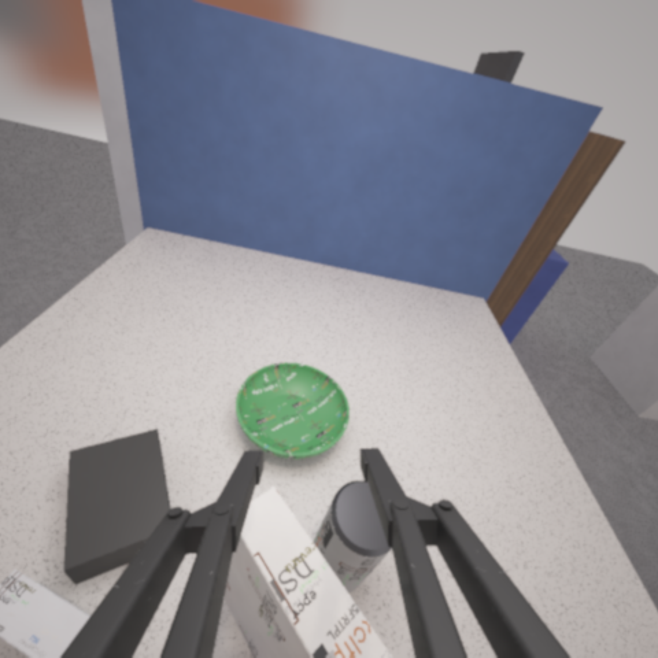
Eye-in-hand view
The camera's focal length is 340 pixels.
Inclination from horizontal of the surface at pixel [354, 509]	0°
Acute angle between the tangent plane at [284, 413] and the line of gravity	90°
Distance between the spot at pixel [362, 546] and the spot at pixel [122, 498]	0.249 m
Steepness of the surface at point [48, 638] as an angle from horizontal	0°
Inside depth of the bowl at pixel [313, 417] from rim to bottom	0.036 m
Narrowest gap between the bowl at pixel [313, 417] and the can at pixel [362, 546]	0.074 m
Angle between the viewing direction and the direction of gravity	52°
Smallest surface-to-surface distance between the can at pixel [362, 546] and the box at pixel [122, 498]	0.144 m
